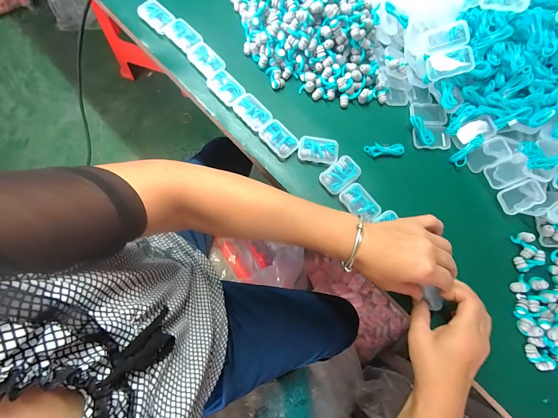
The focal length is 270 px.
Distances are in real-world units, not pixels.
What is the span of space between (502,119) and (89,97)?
140.1 cm

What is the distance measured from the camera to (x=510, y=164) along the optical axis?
1.299 ft

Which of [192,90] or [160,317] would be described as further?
[192,90]

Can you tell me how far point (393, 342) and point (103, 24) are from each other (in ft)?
5.376

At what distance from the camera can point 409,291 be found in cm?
30.8

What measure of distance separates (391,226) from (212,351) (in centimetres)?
30.8

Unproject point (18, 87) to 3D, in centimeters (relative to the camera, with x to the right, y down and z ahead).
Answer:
(-119.5, -56.0, 122.9)

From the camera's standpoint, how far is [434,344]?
0.283 meters

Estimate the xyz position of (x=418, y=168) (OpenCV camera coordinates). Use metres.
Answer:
(0.224, -0.065, 0.428)

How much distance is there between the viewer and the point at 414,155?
0.422 metres

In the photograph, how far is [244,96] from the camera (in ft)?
1.278

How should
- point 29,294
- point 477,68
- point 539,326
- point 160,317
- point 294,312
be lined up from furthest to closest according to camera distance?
point 294,312
point 477,68
point 539,326
point 160,317
point 29,294

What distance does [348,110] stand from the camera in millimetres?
416

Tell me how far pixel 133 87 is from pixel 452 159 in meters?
1.323

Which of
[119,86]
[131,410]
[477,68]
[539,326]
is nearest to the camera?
[131,410]

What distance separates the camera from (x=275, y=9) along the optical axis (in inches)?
15.14

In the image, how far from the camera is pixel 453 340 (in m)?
0.277

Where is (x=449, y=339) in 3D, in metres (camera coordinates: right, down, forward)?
(0.178, 0.136, 0.279)

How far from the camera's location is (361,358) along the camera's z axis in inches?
38.80

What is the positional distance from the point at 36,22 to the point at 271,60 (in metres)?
1.622

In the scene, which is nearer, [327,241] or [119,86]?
[327,241]

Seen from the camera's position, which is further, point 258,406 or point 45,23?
point 45,23

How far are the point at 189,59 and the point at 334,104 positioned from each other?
0.762 feet
